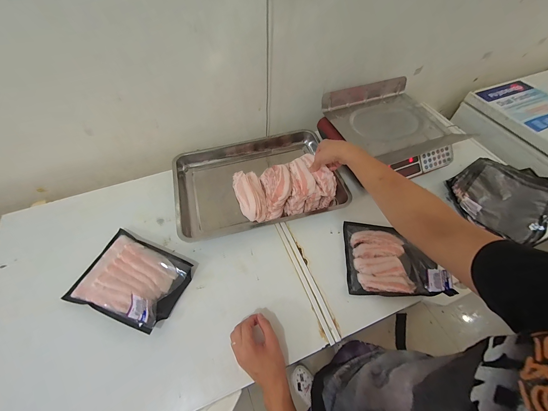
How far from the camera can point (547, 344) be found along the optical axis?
8.00 inches

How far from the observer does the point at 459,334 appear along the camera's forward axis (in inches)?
53.06

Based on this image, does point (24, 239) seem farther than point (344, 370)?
Yes

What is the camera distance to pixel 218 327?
0.527 m

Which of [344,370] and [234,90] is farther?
[234,90]

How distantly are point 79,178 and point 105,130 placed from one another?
232 mm

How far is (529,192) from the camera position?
0.714 metres

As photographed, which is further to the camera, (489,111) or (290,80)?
(489,111)

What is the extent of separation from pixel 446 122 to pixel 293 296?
90.2 cm

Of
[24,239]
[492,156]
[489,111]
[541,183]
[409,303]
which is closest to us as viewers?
[409,303]

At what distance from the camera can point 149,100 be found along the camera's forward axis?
696mm

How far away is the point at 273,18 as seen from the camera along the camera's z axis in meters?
0.628

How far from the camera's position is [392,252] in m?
0.611

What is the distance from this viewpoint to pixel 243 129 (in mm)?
874

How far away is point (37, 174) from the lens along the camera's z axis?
741 millimetres

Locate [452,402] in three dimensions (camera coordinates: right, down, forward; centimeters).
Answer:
(17.9, 19.7, 23.7)

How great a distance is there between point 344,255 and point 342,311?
0.443 feet

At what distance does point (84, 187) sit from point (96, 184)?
0.036 m

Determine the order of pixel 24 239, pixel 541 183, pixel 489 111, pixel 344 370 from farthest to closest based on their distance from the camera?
pixel 489 111 > pixel 541 183 > pixel 24 239 > pixel 344 370

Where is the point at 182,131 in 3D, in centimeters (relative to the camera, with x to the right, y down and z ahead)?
(-31.3, -25.1, 81.1)

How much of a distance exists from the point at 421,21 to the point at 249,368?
49.86 inches

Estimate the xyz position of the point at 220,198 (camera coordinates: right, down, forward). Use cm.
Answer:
(-16.1, -1.9, 71.8)

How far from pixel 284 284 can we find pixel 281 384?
0.202 meters
